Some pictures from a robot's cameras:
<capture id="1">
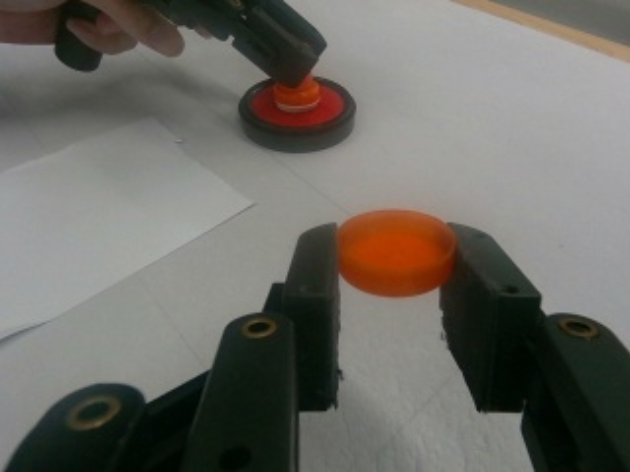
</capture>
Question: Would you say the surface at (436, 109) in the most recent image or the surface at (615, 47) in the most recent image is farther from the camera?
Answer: That would be the surface at (615, 47) in the most recent image.

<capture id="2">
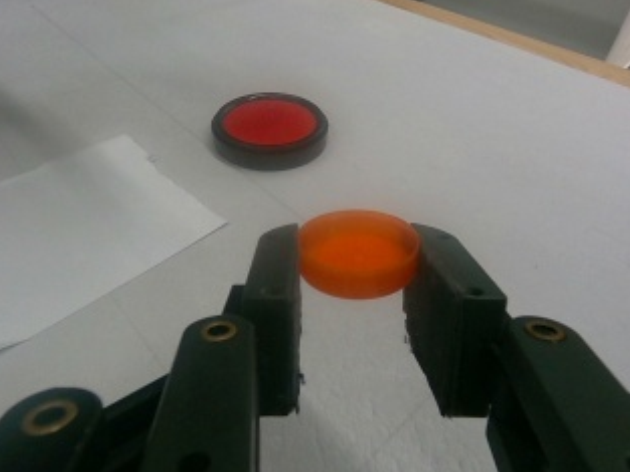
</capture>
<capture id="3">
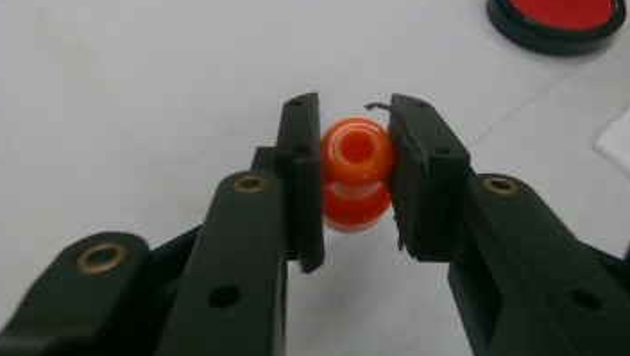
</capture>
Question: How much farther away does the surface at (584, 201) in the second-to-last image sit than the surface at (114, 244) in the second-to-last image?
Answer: 1.4 in more distance.

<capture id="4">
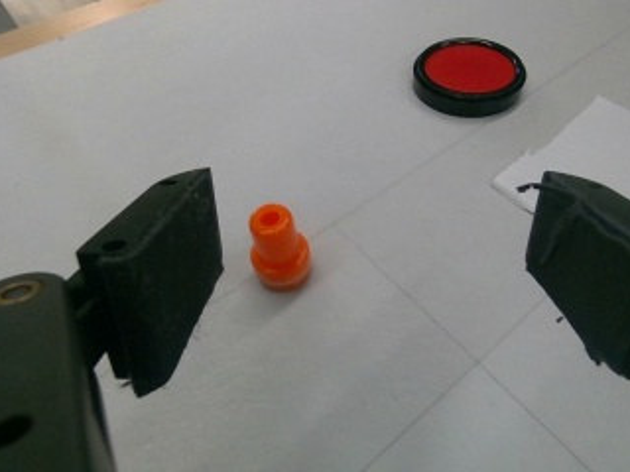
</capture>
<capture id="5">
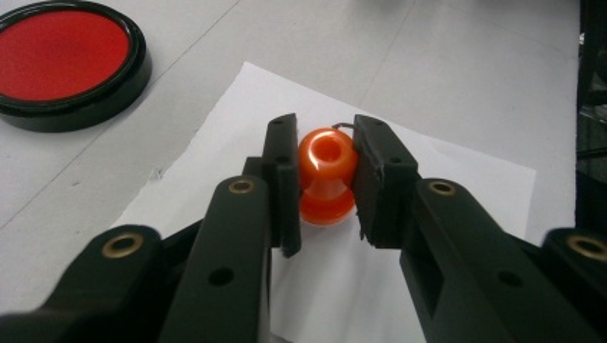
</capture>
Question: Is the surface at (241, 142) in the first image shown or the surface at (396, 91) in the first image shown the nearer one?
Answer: Pretty sure it's the surface at (241, 142) in the first image shown.

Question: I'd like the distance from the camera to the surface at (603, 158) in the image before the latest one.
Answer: The surface at (603, 158) in the image before the latest one sits about 8.6 in away.

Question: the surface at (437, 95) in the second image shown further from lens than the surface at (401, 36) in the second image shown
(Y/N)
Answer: N

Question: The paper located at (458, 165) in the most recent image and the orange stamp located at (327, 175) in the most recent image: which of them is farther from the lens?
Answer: The paper lies farther out.

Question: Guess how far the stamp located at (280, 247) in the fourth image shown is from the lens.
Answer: That's 6.9 in.

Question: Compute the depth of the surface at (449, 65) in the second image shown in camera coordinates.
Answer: 14.1 in or so.

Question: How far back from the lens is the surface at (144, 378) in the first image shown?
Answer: Maybe 5.9 in.

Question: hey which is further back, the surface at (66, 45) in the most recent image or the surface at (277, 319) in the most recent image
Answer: Looks like the surface at (66, 45) in the most recent image.

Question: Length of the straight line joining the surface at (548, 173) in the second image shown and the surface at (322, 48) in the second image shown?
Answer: Straight line: 8.4 in.

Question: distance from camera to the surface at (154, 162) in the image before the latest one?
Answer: Estimated at 9.9 in.

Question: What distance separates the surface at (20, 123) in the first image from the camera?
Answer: The depth is 10.4 in.

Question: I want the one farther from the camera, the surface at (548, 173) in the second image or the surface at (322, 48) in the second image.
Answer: The surface at (322, 48) in the second image is farther.

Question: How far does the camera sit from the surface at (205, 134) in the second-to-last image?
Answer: 10.4 in from the camera.

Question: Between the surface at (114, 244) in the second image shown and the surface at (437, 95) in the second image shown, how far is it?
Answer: That's roughly 9.5 in.

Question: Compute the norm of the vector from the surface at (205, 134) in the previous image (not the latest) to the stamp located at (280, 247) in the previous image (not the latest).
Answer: Estimated: 4.8 in.

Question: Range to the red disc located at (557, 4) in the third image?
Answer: Around 7.8 in.

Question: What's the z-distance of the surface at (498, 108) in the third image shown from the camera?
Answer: Roughly 7.1 in from the viewpoint.

